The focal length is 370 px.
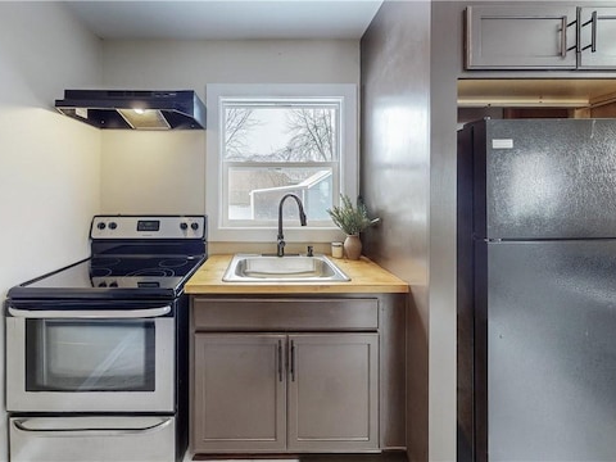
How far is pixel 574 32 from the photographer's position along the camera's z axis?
137cm

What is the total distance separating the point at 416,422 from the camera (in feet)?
5.08

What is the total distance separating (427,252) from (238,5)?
5.44 feet

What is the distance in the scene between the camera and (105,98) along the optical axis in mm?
1760

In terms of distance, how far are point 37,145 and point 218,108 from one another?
3.46ft

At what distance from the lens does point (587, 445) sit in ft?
4.78

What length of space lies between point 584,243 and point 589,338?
1.18 ft

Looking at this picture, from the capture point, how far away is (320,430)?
5.42ft

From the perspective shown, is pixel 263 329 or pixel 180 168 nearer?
pixel 263 329

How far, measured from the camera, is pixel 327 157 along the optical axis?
2.53 metres

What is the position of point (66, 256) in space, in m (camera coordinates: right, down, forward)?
(-1.31, 0.13, 1.99)

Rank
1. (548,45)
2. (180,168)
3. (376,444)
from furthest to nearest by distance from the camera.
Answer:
(180,168), (376,444), (548,45)

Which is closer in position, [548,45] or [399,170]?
[548,45]

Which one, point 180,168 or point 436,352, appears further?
point 180,168

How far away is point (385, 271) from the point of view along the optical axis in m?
1.94

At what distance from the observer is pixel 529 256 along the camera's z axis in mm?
1401

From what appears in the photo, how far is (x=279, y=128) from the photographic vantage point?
8.25 feet

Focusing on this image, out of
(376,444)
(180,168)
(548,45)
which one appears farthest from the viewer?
(180,168)

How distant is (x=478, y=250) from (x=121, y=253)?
6.62 feet

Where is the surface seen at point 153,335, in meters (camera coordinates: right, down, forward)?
(-0.63, 0.43, 1.51)

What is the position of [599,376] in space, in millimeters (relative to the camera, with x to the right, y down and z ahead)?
(1103, 551, 1441)

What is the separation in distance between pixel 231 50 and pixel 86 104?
104 cm

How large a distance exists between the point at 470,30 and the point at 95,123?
6.80ft
